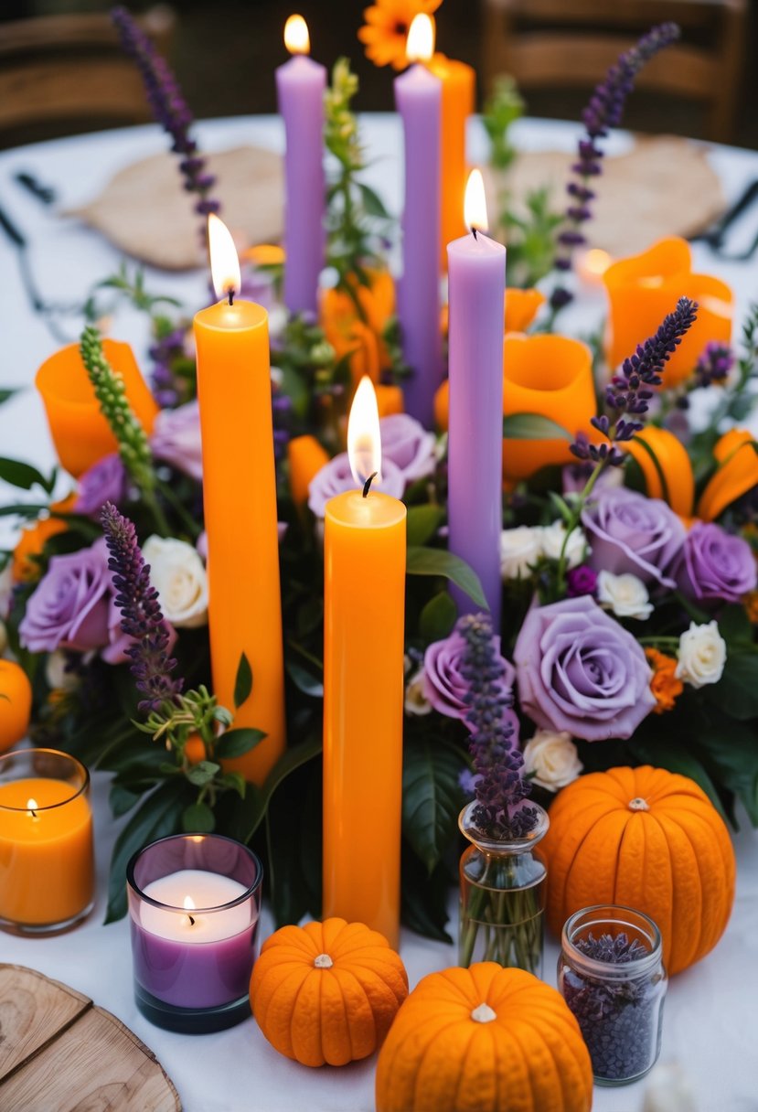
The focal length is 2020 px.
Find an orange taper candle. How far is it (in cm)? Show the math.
Pixel: (364, 689)
Edges: (364, 379), (364, 921)
Size in the image = 921 - 379 = 542 px
Real size ≈ 27.0 cm
Depth = focal length · real size / size in the image = 2020 · 27.0 / 542 = 100.6 cm
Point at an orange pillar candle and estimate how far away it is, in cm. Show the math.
Pixel: (239, 505)
Edges: (212, 216), (257, 781)
Size in the image = √((257 - 212)² + (781 - 216)²) = 567 px
Real size ≈ 29.5 cm
Depth = focal length · real size / size in the image = 2020 · 29.5 / 567 = 105.1 cm
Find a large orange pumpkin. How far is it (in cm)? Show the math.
Pixel: (644, 856)
Edges: (557, 798), (728, 914)
Size in the image = √((728 - 557)² + (914 - 798)²) = 207 px
Real size ≈ 10.7 cm
Depth = focal length · real size / size in the image = 2020 · 10.7 / 207 = 104.4 cm
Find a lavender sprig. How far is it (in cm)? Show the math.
Pixel: (591, 149)
Edges: (550, 304), (659, 25)
Size in the image = √((659 - 550)² + (304 - 25)²) = 300 px
Real size ≈ 18.8 cm
Depth = focal length · real size / size in the image = 2020 · 18.8 / 300 = 126.6 cm
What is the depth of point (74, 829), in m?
1.082
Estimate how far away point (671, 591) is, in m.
1.185
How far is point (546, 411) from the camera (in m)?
1.178
